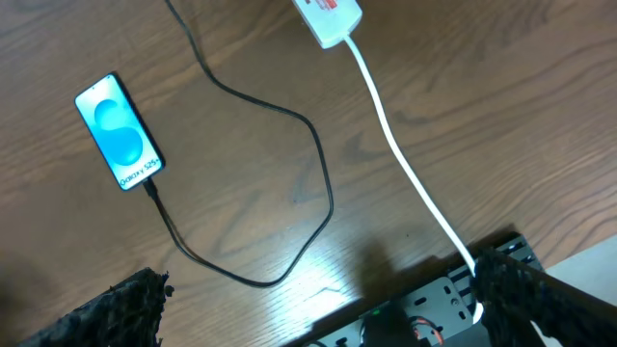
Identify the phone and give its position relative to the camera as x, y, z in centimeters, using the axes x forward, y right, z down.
[44.0, -25.8, -4.7]
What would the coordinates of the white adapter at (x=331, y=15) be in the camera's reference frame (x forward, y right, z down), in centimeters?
[39.1, 3.2, -19.6]
